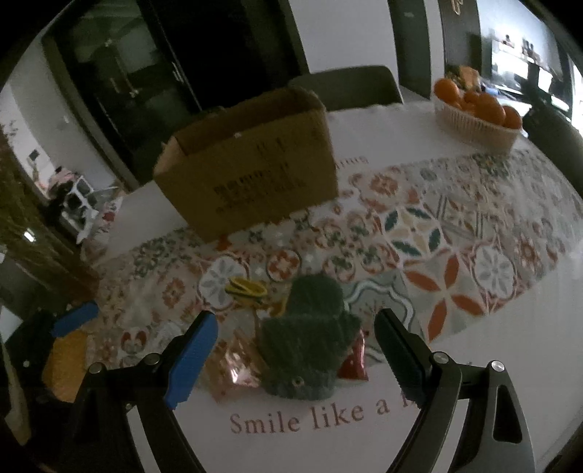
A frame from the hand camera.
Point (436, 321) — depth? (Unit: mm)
207 mm
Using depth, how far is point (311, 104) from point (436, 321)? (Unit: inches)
12.8 in
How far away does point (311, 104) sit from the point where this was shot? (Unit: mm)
274 mm
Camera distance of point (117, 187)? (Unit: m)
1.319 m
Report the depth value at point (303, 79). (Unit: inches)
20.7 in
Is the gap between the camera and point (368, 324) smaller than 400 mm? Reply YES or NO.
YES
